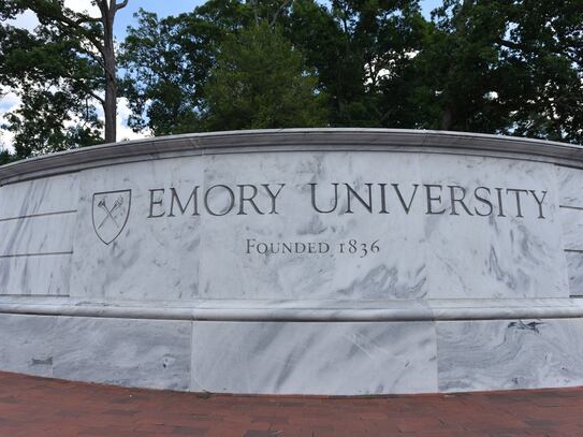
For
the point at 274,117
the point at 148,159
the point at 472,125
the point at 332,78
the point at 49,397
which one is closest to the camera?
the point at 49,397

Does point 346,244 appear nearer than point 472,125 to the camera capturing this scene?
Yes

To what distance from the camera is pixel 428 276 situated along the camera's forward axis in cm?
521

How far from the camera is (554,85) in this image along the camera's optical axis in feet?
59.1

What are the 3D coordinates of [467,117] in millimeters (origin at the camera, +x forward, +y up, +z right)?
(20419, 4057, 7078)

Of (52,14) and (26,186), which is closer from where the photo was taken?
(26,186)

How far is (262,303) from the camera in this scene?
509 centimetres

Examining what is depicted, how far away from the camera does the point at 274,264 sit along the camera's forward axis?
17.0ft

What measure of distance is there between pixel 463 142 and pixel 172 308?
3.52 metres

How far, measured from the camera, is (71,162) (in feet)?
20.3

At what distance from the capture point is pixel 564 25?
17392 mm

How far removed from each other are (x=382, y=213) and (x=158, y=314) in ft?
8.27

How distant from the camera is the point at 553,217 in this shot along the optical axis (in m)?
5.65

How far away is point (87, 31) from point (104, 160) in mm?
18368

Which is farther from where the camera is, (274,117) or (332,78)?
(332,78)

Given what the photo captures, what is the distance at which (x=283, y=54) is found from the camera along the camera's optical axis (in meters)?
17.4

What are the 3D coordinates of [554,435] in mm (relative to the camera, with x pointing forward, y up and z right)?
(3625, -1550, 1881)

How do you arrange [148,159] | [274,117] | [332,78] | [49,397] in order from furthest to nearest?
1. [332,78]
2. [274,117]
3. [148,159]
4. [49,397]

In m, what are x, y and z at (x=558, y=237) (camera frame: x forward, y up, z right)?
(5.62, -0.21, 2.96)

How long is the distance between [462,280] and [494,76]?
1510 centimetres

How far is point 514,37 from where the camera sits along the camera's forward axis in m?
18.3

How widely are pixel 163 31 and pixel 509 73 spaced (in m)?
18.8

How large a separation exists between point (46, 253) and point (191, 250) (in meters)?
2.09
